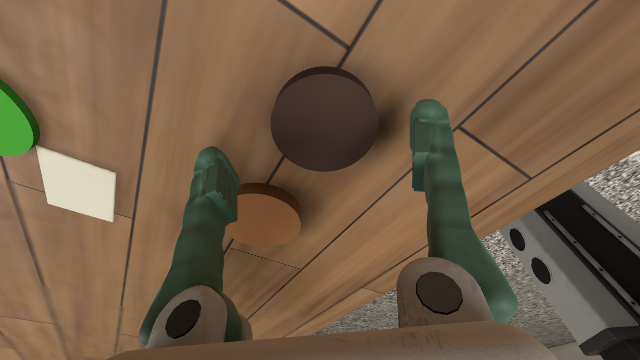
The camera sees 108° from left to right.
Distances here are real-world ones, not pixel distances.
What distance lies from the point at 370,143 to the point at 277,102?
0.063 metres

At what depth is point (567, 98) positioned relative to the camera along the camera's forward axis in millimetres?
147

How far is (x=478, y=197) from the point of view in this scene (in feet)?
0.670

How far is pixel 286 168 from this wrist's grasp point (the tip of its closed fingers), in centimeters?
5.5

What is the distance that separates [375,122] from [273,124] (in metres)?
0.062

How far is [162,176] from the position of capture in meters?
0.188

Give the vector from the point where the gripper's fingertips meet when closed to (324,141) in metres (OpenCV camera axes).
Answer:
(0.005, -0.005, 0.017)

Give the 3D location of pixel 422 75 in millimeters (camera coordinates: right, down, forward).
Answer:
(60, -61, 138)

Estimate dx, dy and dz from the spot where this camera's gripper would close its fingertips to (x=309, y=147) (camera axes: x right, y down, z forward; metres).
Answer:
(-0.005, -0.002, 0.020)

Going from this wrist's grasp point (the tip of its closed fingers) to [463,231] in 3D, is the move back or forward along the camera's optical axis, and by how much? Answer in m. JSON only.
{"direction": "back", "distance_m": 0.070}

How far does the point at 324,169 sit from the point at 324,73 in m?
0.064

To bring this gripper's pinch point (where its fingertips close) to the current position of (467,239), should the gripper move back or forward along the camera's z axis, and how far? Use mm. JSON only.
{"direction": "back", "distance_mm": 72}

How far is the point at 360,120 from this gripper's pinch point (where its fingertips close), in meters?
0.032

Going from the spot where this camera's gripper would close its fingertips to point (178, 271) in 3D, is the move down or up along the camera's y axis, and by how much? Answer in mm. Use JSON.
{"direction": "down", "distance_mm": 49}

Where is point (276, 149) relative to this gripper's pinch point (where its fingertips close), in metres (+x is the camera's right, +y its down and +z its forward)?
(-0.030, -0.003, 0.037)

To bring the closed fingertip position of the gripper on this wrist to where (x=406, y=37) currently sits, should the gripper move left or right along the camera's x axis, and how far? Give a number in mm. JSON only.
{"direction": "right", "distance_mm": 48}

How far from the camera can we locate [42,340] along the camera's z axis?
45.9 cm

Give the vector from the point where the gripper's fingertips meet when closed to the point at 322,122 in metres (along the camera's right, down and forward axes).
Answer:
(0.004, -0.015, 0.008)

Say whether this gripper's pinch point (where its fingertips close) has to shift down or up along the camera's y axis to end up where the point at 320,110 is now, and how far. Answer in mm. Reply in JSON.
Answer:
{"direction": "up", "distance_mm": 21}

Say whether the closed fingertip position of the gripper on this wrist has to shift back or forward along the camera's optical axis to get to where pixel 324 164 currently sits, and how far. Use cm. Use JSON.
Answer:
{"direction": "forward", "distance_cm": 2.9}
